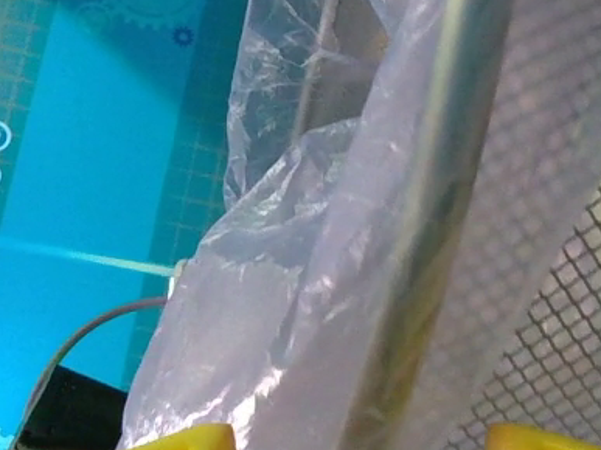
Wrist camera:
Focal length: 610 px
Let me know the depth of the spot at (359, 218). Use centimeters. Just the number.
9.8
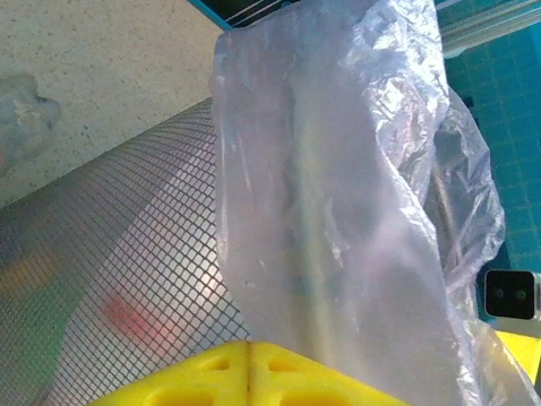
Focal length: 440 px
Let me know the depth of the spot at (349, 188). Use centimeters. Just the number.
9.7
